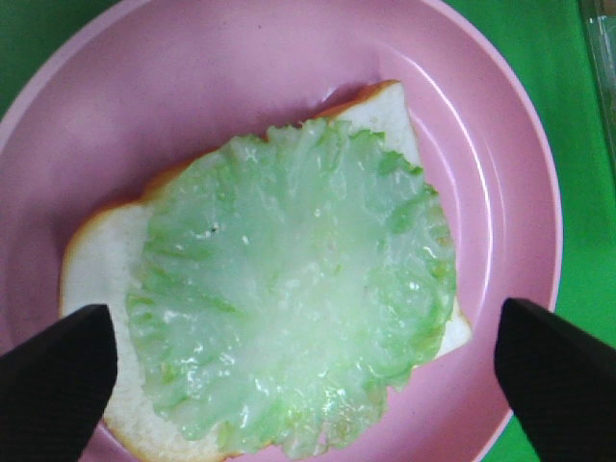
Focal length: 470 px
### From the camera's view, is the bread slice near column 103, row 250 positioned to the right of the gripper? (yes/no)
no

### left or right: which way must the plate near column 159, row 81 be moved to line up with the gripper?
right

### Can you tell me whether moving the gripper 11 centimeters forward would bring its fingertips beyond the plate near column 159, row 81? (yes/no)
yes

### Which direction on screen, down or up, brings the bread slice near column 103, row 250 to the plate near column 159, row 81?
up

